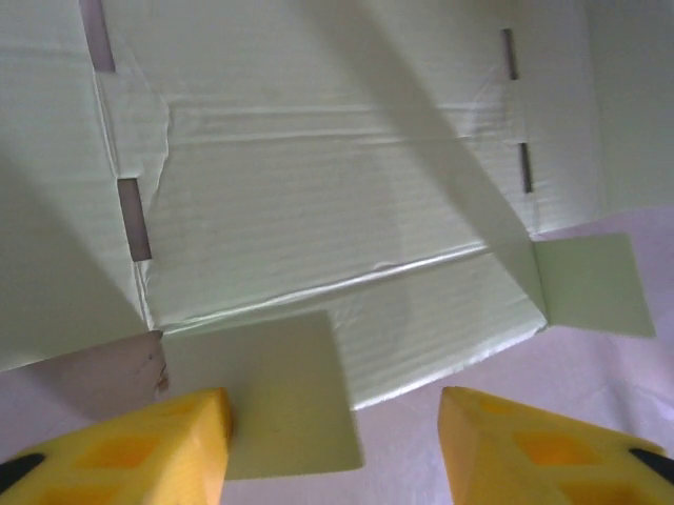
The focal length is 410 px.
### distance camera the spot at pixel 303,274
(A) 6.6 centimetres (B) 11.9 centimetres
(B)

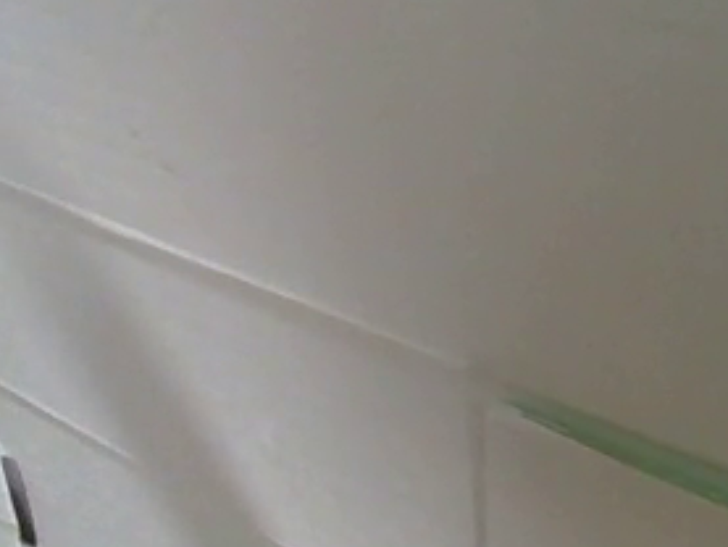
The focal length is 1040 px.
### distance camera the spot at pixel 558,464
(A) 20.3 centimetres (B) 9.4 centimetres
(B)

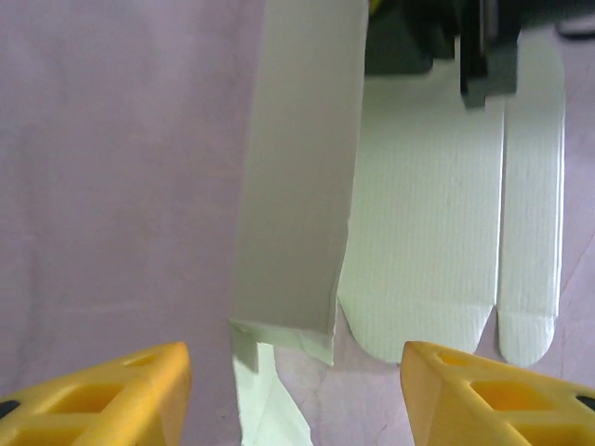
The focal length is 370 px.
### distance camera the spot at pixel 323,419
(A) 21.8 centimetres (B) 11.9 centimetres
(A)

